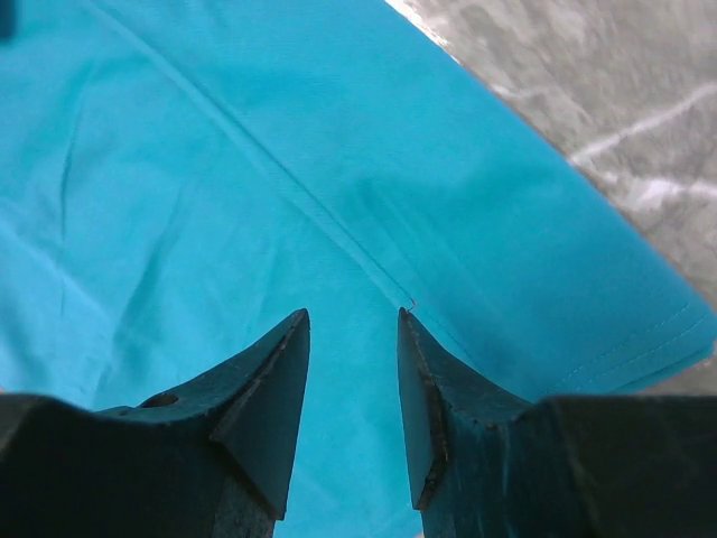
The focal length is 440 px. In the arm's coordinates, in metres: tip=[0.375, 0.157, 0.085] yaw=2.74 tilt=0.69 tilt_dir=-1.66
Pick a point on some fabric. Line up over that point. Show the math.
Fabric: pixel (220, 167)
Where the gripper would land: (393, 274)
Gap right in the picture: about -0.091 m
Gap up in the picture: about 0.050 m
Picture right, in the arm's axes = (cos(yaw), sin(yaw)) = (cos(2.74), sin(2.74)) = (-0.920, 0.391)
Picture up, in the arm's axes = (-sin(yaw), cos(yaw)) = (-0.391, -0.920)
Move = gap right * picture right + gap up * picture up = -0.091 * (-0.920, 0.391) + 0.050 * (-0.391, -0.920) = (0.064, -0.082) m
Goal = tip + move = (0.375, 0.157) + (0.064, -0.082) = (0.439, 0.075) m
Length of the move = sqrt(0.064^2 + (-0.082)^2) = 0.104 m
Lined up before the move (within 0.02 m)? 0.104 >= 0.02, so no
